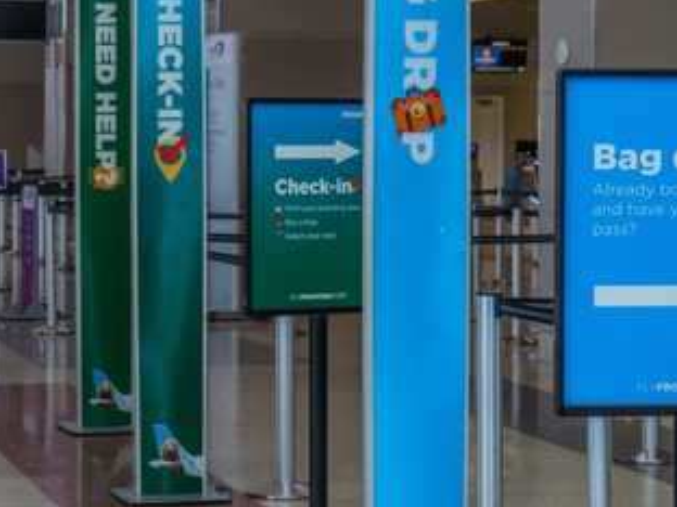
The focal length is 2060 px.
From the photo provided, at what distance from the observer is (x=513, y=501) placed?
870cm

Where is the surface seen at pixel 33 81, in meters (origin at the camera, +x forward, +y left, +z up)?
(33.30, 4.97, 2.81)

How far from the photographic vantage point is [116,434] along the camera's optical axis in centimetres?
1033

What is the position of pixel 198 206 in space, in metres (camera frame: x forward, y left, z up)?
(8.43, 0.57, 0.19)

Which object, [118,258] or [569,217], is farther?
[118,258]

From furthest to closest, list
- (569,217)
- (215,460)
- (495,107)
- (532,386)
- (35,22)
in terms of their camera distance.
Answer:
1. (495,107)
2. (35,22)
3. (532,386)
4. (215,460)
5. (569,217)

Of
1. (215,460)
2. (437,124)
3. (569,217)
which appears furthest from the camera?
(215,460)

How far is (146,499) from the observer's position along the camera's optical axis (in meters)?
8.41

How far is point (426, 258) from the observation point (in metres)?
5.89

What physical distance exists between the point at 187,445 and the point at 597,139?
4374 millimetres

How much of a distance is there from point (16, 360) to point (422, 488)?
8316mm

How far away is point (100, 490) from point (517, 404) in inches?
143

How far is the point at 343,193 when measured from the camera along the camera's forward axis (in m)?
7.24

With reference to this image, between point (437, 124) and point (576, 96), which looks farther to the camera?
point (437, 124)

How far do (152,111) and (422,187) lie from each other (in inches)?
111

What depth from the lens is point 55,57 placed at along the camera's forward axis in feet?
85.4

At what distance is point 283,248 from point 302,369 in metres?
6.39

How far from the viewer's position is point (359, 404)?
11.7m

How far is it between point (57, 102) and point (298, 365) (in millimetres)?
12987

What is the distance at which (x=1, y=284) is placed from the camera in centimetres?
1998

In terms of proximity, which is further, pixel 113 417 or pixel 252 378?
pixel 252 378

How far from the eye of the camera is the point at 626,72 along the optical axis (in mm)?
4419

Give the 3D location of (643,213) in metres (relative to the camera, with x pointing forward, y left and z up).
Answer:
(4.43, -0.65, 0.09)
